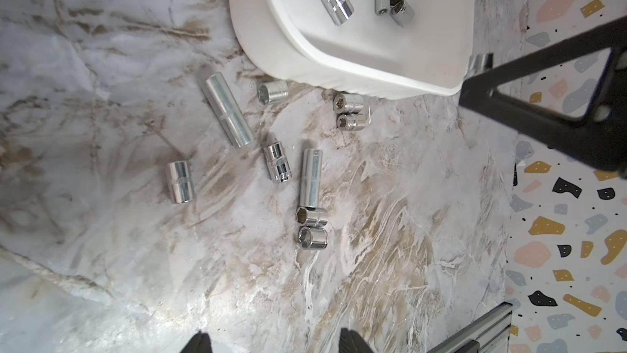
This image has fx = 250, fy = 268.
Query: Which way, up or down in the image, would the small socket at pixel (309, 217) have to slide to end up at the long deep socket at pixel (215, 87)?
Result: up
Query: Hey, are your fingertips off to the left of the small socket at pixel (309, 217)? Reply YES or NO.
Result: YES
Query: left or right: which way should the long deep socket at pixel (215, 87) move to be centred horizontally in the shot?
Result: right
